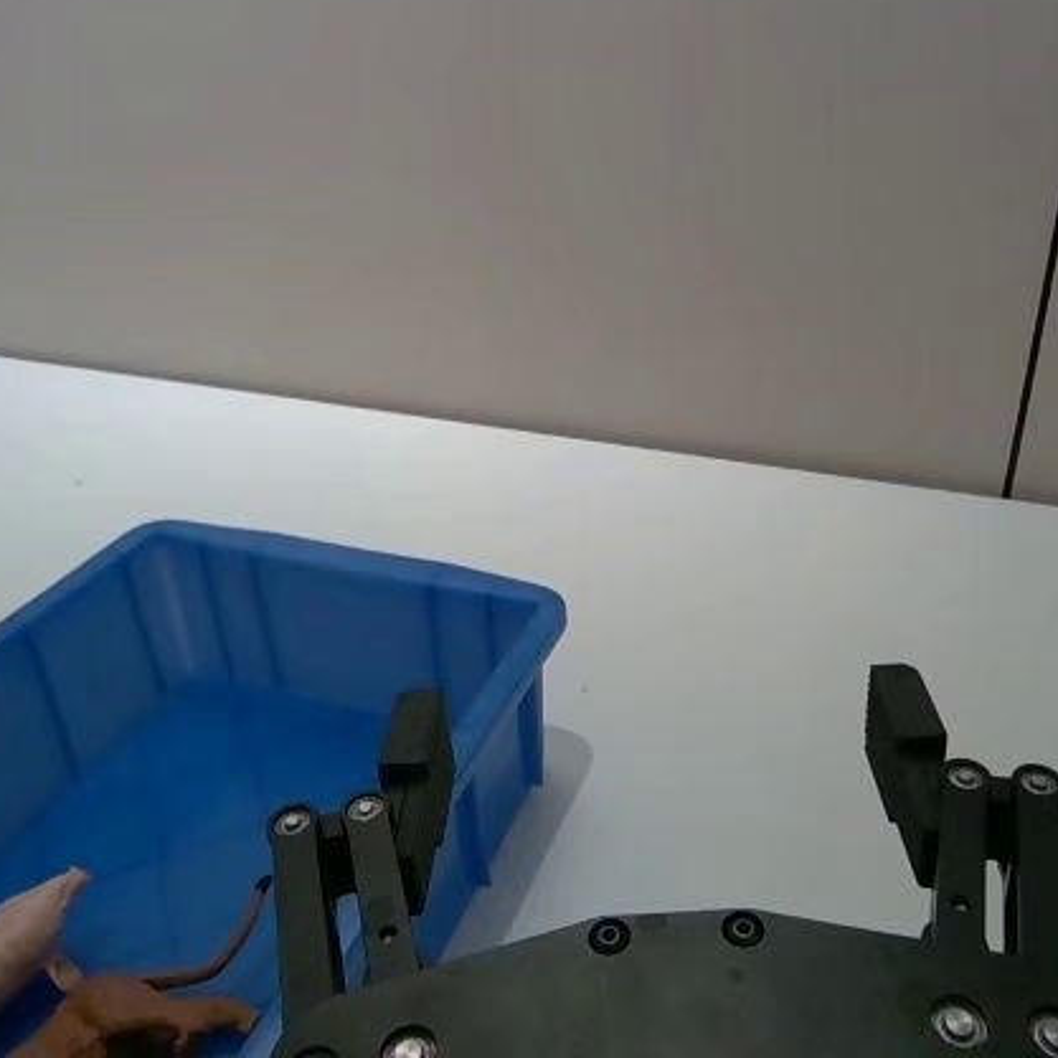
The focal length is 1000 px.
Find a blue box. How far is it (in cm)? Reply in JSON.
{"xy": [209, 676], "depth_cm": 40.4}
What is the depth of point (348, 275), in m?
0.612
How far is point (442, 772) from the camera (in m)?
0.155
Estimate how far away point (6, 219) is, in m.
0.665
